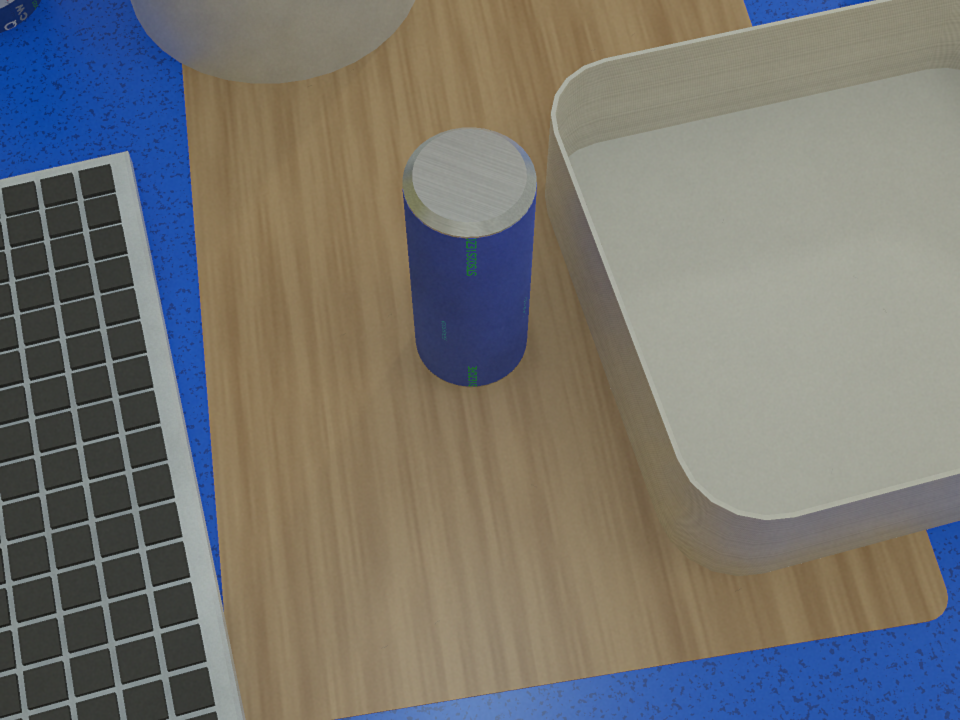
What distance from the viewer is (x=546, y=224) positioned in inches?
26.61

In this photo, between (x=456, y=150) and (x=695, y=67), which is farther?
(x=695, y=67)

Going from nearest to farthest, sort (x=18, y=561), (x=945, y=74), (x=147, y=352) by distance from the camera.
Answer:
(x=18, y=561) < (x=147, y=352) < (x=945, y=74)

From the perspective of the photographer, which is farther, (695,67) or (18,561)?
(695,67)

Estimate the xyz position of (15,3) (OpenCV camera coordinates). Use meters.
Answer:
(-0.250, -0.192, 0.721)

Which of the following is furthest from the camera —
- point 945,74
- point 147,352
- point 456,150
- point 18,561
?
point 945,74

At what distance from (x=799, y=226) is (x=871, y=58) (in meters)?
0.10

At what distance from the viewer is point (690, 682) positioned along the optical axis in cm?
56.6

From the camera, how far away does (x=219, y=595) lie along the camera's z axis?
1.897ft

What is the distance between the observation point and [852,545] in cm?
58.8

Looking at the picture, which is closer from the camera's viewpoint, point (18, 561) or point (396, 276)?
point (18, 561)

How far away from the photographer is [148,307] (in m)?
0.64

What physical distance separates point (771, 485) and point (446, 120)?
0.26 m

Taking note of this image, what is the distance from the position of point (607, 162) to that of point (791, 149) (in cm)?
9.6

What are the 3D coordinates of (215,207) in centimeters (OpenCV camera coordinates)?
(-13.4, -7.7, 68.1)

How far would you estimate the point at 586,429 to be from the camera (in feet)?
2.04

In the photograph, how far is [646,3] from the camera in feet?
2.45

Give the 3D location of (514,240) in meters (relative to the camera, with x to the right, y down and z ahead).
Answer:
(0.014, -0.047, 0.531)

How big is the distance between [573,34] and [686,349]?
0.671ft

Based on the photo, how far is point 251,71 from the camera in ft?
2.33

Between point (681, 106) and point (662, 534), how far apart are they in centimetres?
22.8

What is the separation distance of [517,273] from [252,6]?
0.719ft

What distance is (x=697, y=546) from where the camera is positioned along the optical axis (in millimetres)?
575
